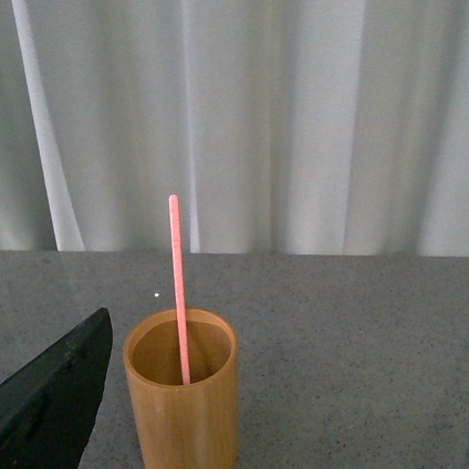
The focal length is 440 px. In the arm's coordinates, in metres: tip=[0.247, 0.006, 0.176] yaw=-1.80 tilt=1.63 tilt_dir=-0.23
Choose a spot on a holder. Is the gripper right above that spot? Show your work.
Holder: at (179, 416)
Spot straight below the gripper: below the picture
Error right in the picture ≈ -0.057 m
Error up in the picture ≈ 0.121 m
Picture right, in the arm's axes = (cos(yaw), sin(yaw)) = (cos(-1.80), sin(-1.80)) = (-0.227, -0.974)
Picture up, in the arm's axes = (-sin(yaw), cos(yaw)) = (0.974, -0.227)
Move = error right · picture right + error up · picture up = -0.057 · (-0.227, -0.974) + 0.121 · (0.974, -0.227) = (0.131, 0.028) m
Goal = tip + move = (0.247, 0.006) + (0.131, 0.028) = (0.378, 0.034) m
Distance to move = √(0.131² + 0.028²) = 0.134 m
Lined up (within 0.02 m)? 0.134 ≥ 0.02, so no
